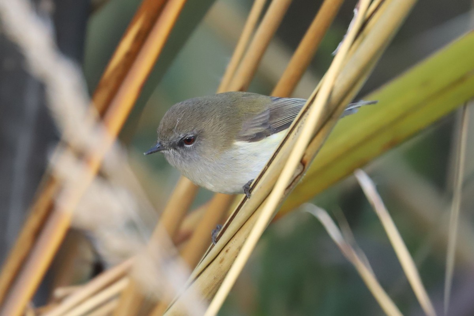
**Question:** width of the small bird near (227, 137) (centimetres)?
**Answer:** 4.8 centimetres

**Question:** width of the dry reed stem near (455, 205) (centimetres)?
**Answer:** 0.3 centimetres

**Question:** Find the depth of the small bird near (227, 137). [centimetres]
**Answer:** 30.8 centimetres

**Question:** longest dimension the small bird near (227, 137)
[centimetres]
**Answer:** 10.7 centimetres

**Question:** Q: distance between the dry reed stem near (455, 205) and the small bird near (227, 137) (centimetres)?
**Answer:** 10.3 centimetres

